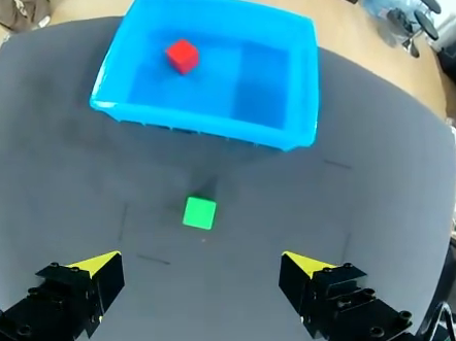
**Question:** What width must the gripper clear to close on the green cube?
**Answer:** 0.031 metres.

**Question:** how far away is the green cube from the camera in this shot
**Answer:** 0.225 metres.

